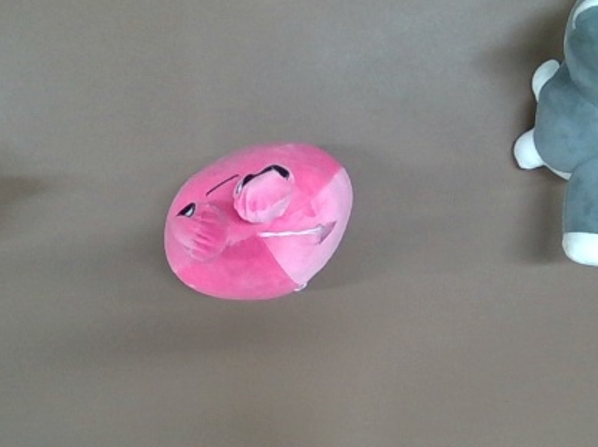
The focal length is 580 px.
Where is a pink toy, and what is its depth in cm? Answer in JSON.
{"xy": [257, 221], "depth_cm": 45.6}
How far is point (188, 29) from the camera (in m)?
0.60
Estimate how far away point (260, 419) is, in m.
0.69
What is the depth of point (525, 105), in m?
0.60
